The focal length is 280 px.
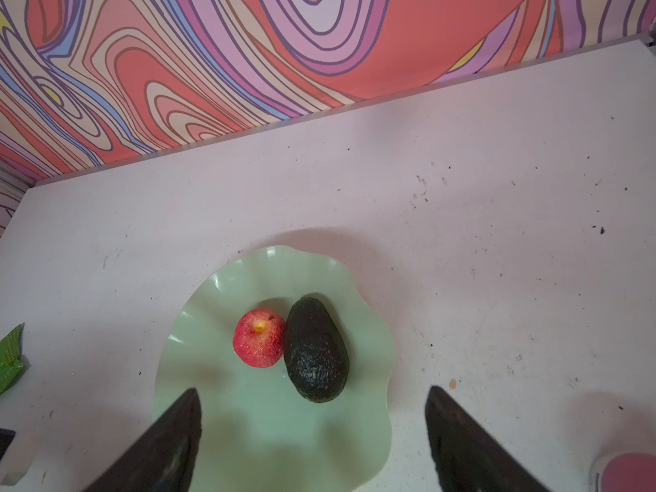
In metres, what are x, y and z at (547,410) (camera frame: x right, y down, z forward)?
(0.183, 0.129, 0.246)

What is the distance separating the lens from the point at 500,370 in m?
0.264

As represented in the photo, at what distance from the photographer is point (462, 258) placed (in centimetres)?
31.4

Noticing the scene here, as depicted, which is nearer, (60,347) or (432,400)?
(432,400)

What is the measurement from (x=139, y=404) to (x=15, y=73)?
0.535 m

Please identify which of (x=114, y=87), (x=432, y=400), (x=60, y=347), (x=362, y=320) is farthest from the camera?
(x=114, y=87)

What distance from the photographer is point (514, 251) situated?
306mm

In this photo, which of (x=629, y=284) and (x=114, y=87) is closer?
(x=629, y=284)

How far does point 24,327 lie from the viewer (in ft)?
1.322

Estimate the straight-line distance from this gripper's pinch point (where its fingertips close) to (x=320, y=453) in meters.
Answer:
0.194

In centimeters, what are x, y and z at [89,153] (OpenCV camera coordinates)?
(-50.4, -18.3, 54.7)

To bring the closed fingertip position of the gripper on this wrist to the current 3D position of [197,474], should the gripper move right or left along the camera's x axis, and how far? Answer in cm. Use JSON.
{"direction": "left", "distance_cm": 10.4}

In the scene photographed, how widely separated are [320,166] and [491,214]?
23.1cm

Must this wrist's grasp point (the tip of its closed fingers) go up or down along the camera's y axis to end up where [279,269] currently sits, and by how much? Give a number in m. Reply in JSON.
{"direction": "up", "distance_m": 0.025}

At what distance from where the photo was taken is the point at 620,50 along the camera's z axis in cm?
38.9

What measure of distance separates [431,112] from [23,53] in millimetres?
629

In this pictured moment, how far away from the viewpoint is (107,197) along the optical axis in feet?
1.623

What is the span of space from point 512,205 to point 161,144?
605mm

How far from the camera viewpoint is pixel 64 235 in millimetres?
476

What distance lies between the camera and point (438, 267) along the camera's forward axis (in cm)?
31.5

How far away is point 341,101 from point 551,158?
0.310 m

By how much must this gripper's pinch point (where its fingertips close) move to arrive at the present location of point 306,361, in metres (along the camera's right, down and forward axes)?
(-0.012, 0.046, 0.150)

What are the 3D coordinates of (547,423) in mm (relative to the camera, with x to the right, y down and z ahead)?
(181, 137, 242)

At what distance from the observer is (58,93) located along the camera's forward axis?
17.46 inches

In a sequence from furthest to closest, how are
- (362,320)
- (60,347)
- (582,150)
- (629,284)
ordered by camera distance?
(60,347), (582,150), (629,284), (362,320)

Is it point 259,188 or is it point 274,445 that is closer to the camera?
point 274,445

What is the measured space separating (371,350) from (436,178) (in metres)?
0.228
